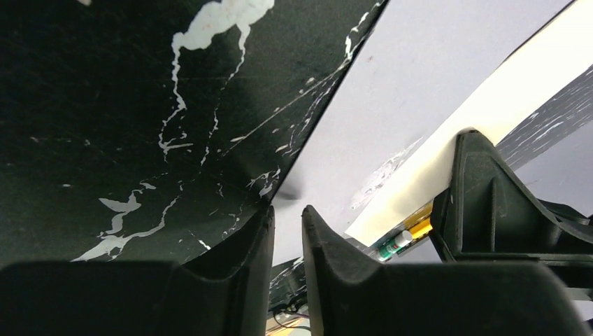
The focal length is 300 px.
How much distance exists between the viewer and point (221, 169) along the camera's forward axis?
0.10 m

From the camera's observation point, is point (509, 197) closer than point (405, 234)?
Yes

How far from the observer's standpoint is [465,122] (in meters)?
0.18

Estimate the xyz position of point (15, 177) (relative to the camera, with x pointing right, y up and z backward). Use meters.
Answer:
(-0.062, -0.001, -0.067)

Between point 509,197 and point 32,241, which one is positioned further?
point 509,197

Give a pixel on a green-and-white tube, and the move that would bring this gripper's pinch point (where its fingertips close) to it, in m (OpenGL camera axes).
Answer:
[392, 242], offset (0.173, -0.102, -0.357)

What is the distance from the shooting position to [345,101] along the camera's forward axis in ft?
0.35

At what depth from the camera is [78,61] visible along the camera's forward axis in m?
0.05

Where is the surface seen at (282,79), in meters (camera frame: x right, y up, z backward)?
(-0.002, 0.025, -0.084)

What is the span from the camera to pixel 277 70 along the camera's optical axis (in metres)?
0.08

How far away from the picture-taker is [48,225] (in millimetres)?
85

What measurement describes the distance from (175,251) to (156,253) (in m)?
0.01

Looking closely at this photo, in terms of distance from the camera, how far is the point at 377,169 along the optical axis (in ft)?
0.57

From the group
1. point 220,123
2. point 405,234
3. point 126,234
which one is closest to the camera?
point 220,123

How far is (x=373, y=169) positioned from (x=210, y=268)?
0.12 meters

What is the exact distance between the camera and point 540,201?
22.0 cm

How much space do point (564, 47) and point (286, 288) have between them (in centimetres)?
34.2

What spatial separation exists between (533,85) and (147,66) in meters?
0.22
